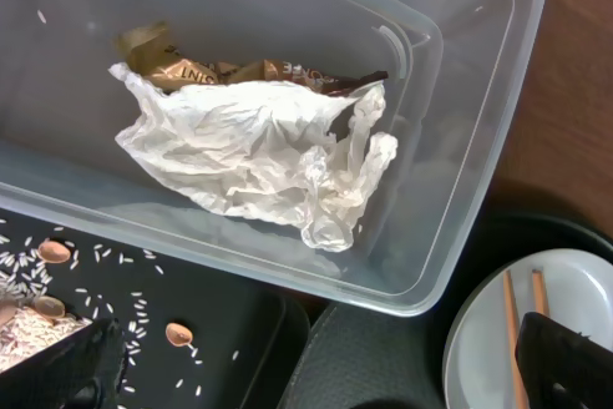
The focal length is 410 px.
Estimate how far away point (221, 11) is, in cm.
26.0
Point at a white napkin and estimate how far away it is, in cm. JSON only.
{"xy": [262, 144], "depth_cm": 24.6}
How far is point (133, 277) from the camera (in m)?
0.261
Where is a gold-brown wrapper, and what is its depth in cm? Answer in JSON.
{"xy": [212, 70], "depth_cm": 22.6}
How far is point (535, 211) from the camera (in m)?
0.317
